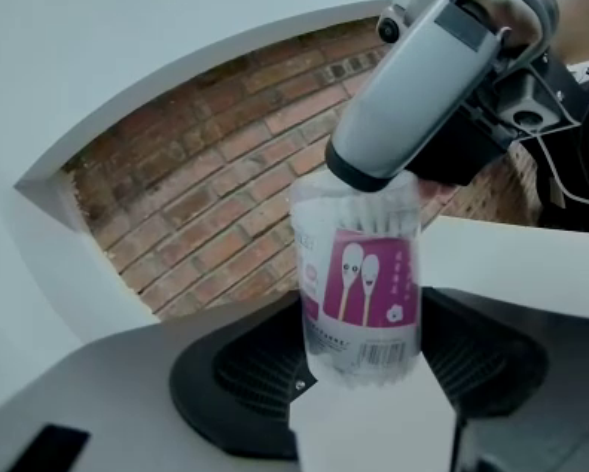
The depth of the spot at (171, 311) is 54 centimeters.
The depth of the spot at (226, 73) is 45 centimeters.
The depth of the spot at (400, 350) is 8 centimeters.
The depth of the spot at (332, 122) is 53 centimeters.
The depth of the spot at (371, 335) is 8 centimeters.
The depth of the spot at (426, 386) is 32 centimeters.
